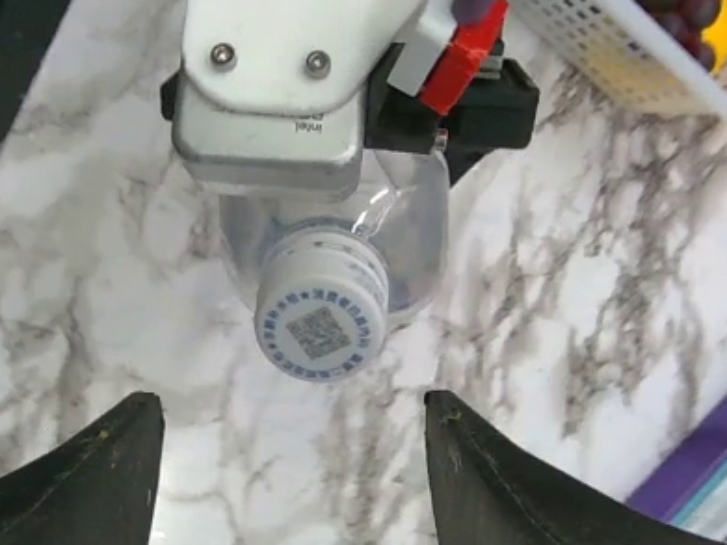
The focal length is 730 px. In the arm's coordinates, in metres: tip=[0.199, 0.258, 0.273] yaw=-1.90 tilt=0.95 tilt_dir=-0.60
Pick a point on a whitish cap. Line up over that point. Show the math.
Whitish cap: at (318, 320)
Where the gripper would land: (140, 367)
Gap right in the picture: about 0.010 m
Gap up in the picture: about 0.018 m
Picture right, in the arm's axes = (cos(yaw), sin(yaw)) = (cos(-1.90), sin(-1.90)) = (-0.323, -0.946)
Picture up, in the arm's axes = (-sin(yaw), cos(yaw)) = (0.946, -0.323)
Move = gap right * picture right + gap up * picture up = 0.010 * (-0.323, -0.946) + 0.018 * (0.946, -0.323) = (0.014, -0.015) m
New position = tip + move = (0.199, 0.258) + (0.014, -0.015) = (0.213, 0.243) m
Length of the move = sqrt(0.014^2 + (-0.015)^2) = 0.021 m
Lined up before moving (within 0.02 m)? 0.021 >= 0.02, so no
